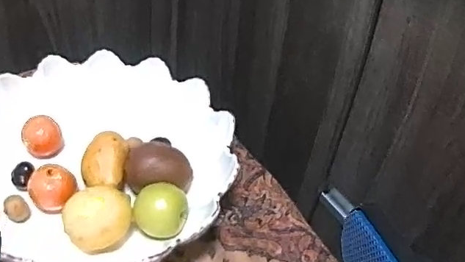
**Question:** Is the yellow fruit seen at (96, 218) narrow enough for the fingers, given they open to 2 centimetres?
(A) No
(B) Yes
**Answer:** A

**Question:** Considering the location of the green fruit seen at (161, 205), what displacement along the camera's left/right, up/down and forward/back would the yellow fruit seen at (96, 218) need to reach it?
(A) left 5.4 centimetres / up 0.9 centimetres / forward 1.2 centimetres
(B) right 5.4 centimetres / up 0.9 centimetres / forward 1.2 centimetres
**Answer:** B

